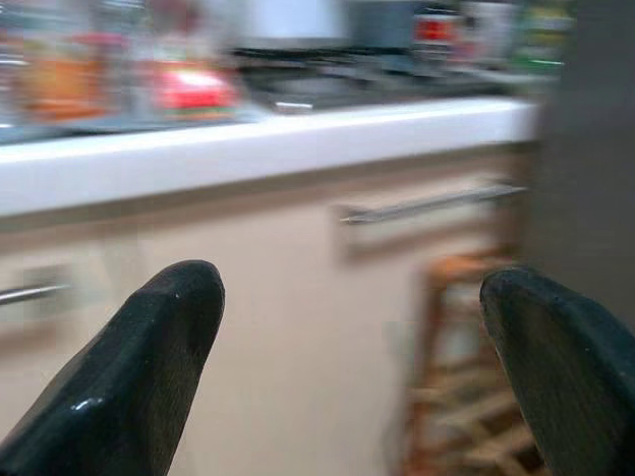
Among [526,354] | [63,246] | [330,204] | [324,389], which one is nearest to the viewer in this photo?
[526,354]

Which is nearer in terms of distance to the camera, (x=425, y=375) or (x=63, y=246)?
(x=63, y=246)

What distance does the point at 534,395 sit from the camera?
80 millimetres

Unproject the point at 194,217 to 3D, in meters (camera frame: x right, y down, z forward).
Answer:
(-0.091, -0.015, 0.306)

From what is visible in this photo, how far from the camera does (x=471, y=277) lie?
1.385 ft

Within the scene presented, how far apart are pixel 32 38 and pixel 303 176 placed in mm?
195

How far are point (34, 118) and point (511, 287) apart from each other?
305 mm

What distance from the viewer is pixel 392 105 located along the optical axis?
365mm

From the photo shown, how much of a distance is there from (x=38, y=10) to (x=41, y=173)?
102 mm

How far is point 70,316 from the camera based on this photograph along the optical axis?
0.973 ft

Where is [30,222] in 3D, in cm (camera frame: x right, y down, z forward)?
(-18.1, -1.0, 25.9)

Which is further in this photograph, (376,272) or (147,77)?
(376,272)

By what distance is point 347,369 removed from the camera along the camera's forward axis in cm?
45.7

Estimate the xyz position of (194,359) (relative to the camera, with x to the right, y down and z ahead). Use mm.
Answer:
(-25, 25, 84)

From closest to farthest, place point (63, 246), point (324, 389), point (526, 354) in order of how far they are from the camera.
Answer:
point (526, 354)
point (63, 246)
point (324, 389)

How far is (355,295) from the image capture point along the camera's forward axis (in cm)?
41.1

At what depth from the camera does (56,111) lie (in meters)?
0.275

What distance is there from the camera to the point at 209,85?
11.97 inches

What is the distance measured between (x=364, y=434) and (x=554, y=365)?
516 millimetres

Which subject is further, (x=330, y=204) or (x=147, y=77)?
(x=330, y=204)

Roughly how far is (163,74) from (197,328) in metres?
0.255

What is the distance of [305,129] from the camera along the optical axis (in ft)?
1.008

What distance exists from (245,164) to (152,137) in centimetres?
6.4
